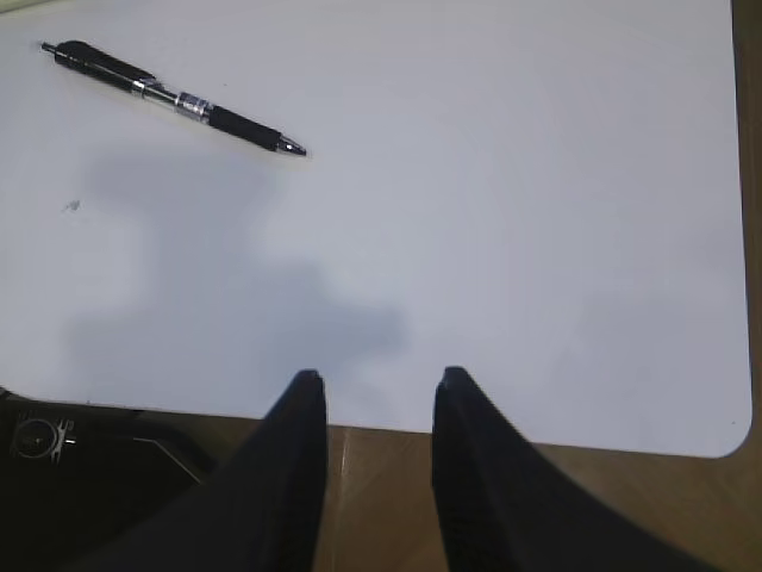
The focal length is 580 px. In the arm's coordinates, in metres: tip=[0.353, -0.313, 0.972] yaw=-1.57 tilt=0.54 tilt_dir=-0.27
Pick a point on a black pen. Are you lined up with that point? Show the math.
Black pen: at (73, 54)
Spot straight below the gripper: (313, 343)
Error right in the picture: about -0.124 m
Error up in the picture: about 0.151 m
Picture right, in the arm's axes = (cos(yaw), sin(yaw)) = (cos(-1.57), sin(-1.57)) = (0.001, -1.000)
Picture up, in the arm's axes = (-sin(yaw), cos(yaw)) = (1.000, 0.001)
Move = error right * picture right + error up * picture up = -0.124 * (0.001, -1.000) + 0.151 * (1.000, 0.001) = (0.151, 0.124) m
Goal = tip + move = (0.353, -0.313) + (0.151, 0.124) = (0.504, -0.189) m
Length of the move = sqrt(0.151^2 + 0.124^2) = 0.195 m
Lined up (within 0.02 m)? 0.195 >= 0.02, so no
